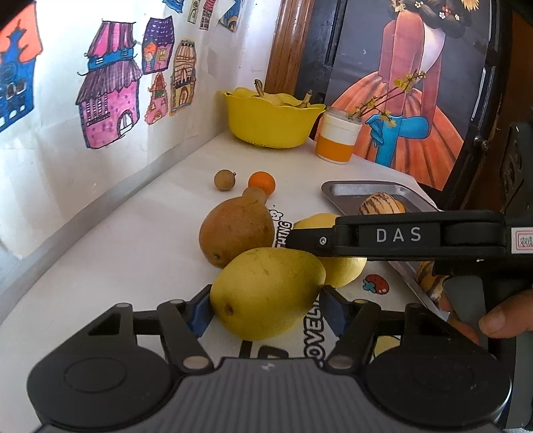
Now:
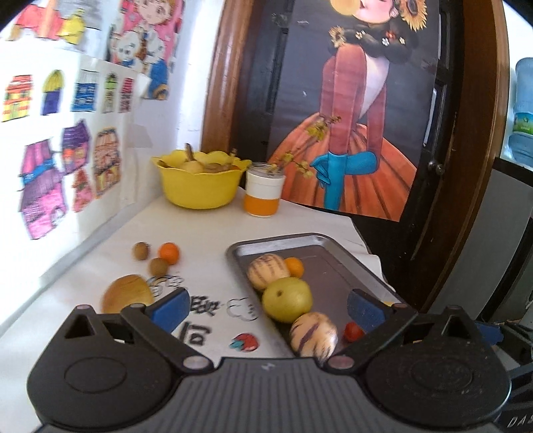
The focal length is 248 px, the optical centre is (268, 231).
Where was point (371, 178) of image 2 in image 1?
[421, 143]
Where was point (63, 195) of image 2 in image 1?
[137, 98]
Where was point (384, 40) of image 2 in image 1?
[440, 13]
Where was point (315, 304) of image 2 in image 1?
hidden
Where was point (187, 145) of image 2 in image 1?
[256, 81]
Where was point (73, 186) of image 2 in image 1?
[150, 89]
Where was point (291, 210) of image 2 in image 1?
[360, 161]
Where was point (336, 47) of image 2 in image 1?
[397, 11]
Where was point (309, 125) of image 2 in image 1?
[367, 83]
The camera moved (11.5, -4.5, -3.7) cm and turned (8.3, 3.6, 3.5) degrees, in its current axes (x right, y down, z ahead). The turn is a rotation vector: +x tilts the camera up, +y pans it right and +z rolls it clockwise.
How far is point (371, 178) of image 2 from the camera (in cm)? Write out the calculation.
In image 1: (421, 143)
Lens distortion: too large to triangulate
Depth by eye ≈ 86.1 cm
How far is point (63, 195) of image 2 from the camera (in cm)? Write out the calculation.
In image 1: (137, 98)
Lens distortion: too large to triangulate
Depth by eye ≈ 23.0 cm
